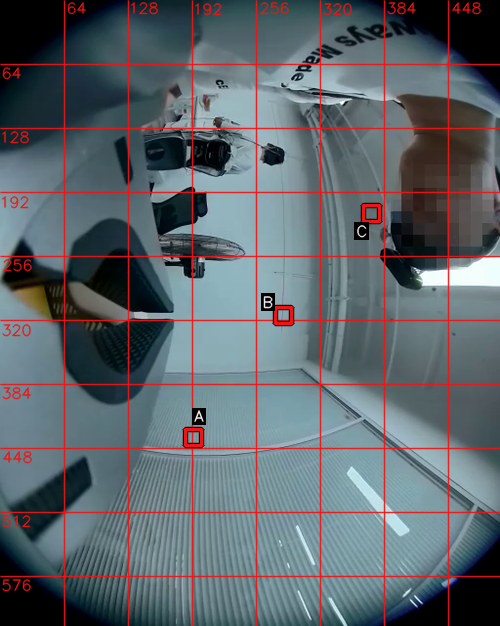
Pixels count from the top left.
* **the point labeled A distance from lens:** 0.84 metres
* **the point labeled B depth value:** 2.25 metres
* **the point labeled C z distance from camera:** 1.83 metres
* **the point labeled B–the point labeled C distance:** 2.43 metres
